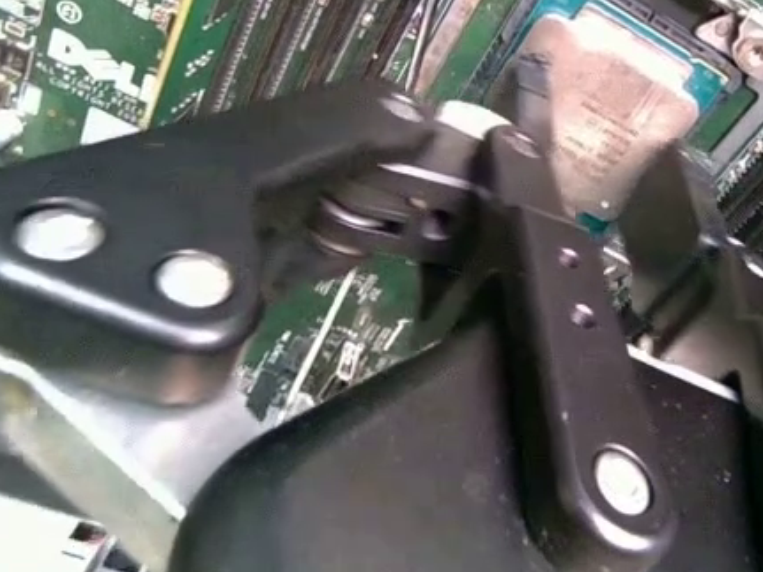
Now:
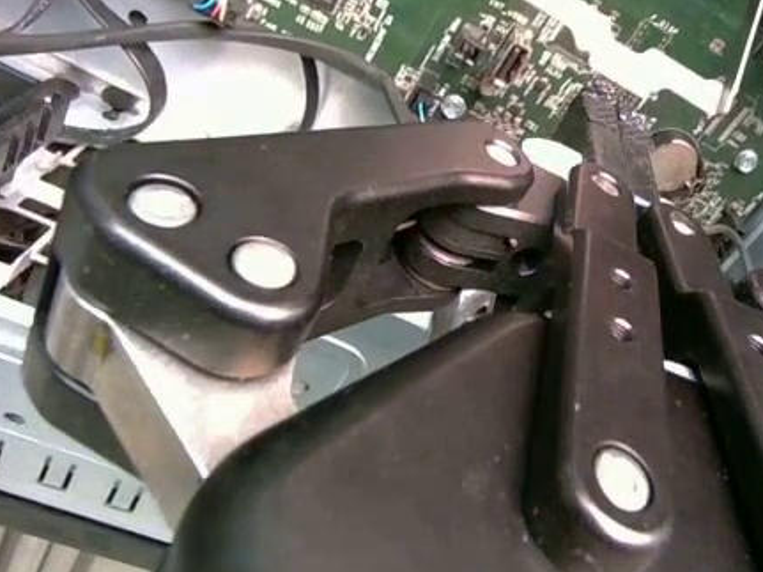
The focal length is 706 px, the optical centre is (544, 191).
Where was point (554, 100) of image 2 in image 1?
hidden
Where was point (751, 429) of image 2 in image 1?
on the gripper
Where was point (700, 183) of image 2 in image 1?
hidden
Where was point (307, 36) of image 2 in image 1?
hidden
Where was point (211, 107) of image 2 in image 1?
hidden
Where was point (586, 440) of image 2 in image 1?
on the gripper
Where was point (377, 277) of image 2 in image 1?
on the gripper
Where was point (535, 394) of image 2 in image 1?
on the gripper
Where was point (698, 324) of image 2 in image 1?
on the gripper
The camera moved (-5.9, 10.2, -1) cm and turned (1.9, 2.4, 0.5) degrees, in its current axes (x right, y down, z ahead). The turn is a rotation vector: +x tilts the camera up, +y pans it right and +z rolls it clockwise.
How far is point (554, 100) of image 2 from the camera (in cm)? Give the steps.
In image 1: hidden, so can't triangulate
Estimated depth ≈ 22.9 cm
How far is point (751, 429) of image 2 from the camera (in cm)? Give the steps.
In image 1: it moves with the camera, so can't triangulate
Estimated depth ≈ 7.9 cm
